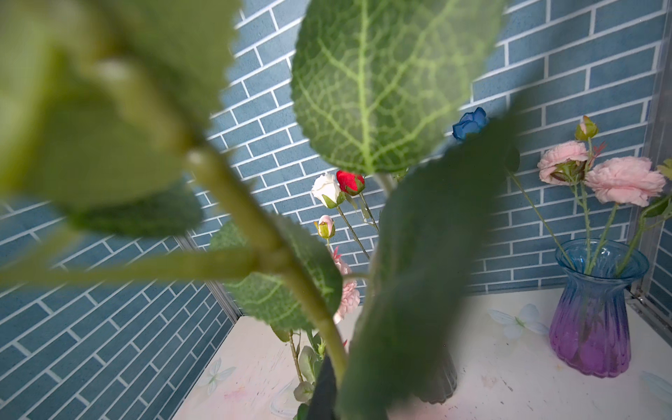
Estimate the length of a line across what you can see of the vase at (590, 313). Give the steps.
True size ≈ 23.6 cm
Opposite edges: (579, 371), (605, 243)
Apparent size = √((605 - 579)² + (371 - 243)²) = 131 px
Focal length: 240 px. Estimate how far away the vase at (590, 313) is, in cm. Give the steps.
Depth = focal length · true size / apparent size = 240 · 23.6 / 131 = 43.2 cm
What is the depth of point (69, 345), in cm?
53.5
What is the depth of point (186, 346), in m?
0.772
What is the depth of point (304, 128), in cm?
7.0
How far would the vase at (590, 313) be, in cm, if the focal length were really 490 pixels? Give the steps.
Depth = focal length · true size / apparent size = 490 · 23.6 / 131 = 88.3 cm
